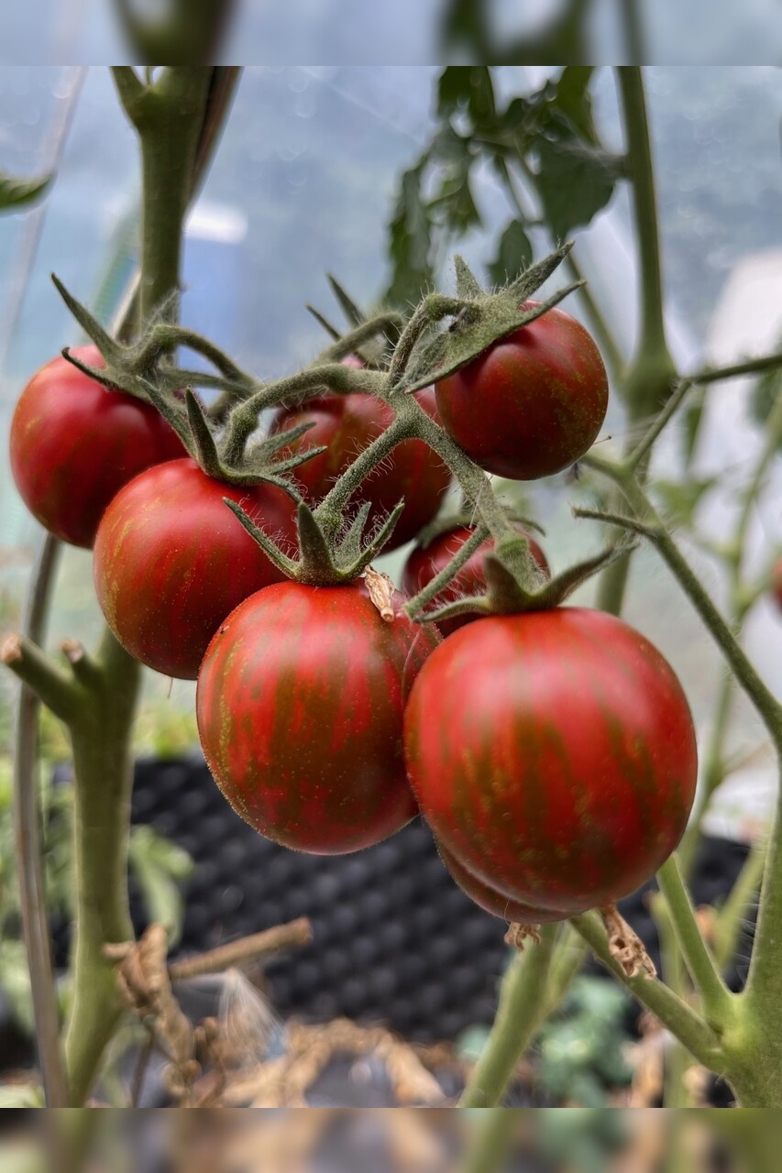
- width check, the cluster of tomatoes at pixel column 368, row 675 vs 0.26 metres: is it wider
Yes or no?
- No
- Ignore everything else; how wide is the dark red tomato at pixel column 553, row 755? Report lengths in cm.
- 4.6 centimetres
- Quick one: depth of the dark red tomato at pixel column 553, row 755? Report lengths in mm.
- 185 millimetres
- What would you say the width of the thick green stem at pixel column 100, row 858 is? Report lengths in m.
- 0.012 metres
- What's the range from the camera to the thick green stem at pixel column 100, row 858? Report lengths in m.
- 0.304 metres
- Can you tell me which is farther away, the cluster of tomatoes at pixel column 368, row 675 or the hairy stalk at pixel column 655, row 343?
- The hairy stalk
